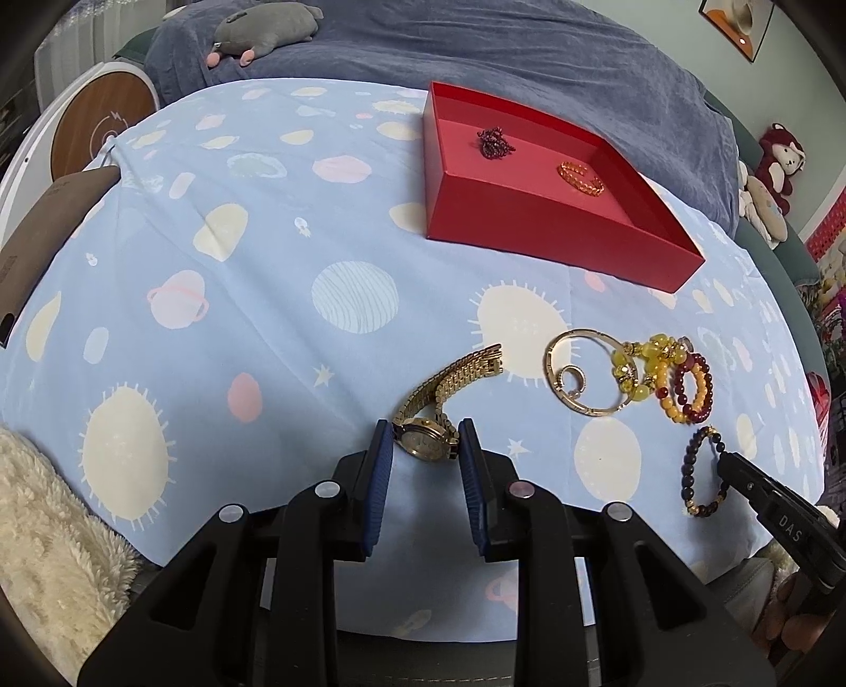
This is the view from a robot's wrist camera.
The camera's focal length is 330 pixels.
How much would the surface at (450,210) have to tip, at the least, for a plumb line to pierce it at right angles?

Roughly 88 deg

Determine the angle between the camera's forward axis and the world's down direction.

Roughly 33 deg

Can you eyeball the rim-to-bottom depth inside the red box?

Roughly 0.05 m

